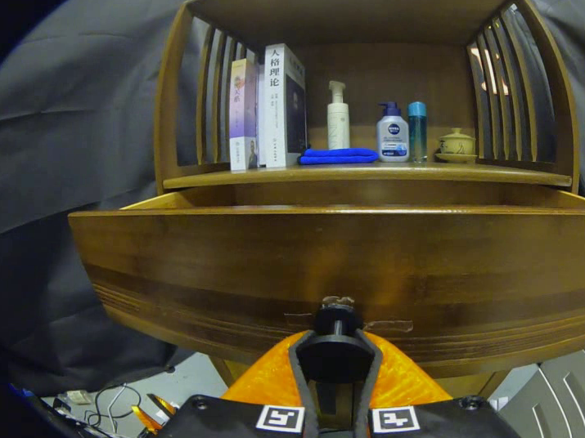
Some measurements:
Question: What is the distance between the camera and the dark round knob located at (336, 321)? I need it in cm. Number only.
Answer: 13.5

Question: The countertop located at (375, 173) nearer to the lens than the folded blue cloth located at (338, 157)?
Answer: yep

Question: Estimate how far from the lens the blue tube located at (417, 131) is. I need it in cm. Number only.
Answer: 45.1

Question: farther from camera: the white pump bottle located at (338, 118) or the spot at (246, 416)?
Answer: white pump bottle located at (338, 118)

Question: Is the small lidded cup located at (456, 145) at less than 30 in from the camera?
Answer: yep

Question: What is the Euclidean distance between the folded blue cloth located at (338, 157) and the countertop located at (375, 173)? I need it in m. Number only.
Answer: 0.195

